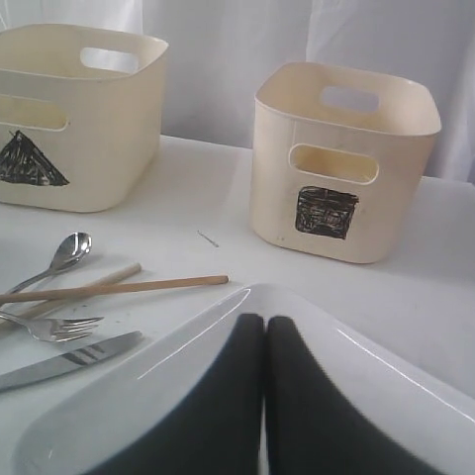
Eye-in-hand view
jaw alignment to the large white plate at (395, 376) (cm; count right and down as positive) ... [9.6, 15.7]
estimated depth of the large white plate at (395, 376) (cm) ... 35.0
